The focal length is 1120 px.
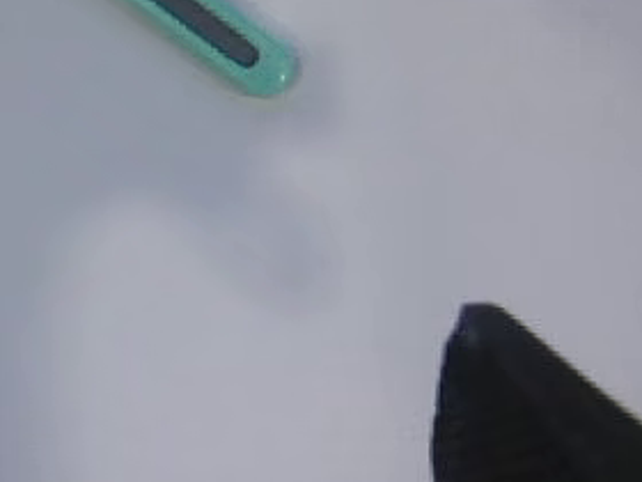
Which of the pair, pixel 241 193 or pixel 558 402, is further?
pixel 241 193

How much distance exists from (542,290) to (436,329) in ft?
0.095

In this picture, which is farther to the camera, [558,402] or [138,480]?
[138,480]

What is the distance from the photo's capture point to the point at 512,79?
0.300 metres

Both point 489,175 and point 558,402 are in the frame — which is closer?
point 558,402

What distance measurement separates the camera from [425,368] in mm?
299

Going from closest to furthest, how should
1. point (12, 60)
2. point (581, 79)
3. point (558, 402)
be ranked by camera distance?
point (558, 402), point (12, 60), point (581, 79)

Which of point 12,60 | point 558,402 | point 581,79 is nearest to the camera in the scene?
point 558,402

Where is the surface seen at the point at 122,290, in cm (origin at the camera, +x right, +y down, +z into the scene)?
(-5.1, 1.3, 28.8)

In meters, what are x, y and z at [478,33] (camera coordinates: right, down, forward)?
(0.041, -0.054, 0.299)

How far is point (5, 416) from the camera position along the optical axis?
0.933 ft

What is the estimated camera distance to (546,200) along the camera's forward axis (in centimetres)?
30.3

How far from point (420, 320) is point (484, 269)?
21 mm

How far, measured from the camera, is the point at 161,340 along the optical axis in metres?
0.290

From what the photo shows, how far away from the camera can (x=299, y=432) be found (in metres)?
0.295

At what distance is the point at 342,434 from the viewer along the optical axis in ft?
0.974

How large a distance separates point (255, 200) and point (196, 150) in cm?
2.0

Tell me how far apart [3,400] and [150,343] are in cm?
4.0

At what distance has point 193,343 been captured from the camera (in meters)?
0.291

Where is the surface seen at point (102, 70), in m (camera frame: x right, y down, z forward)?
(-0.056, -0.044, 0.285)

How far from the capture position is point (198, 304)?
291 mm

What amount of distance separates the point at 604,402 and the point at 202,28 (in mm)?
197

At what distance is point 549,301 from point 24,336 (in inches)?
5.30
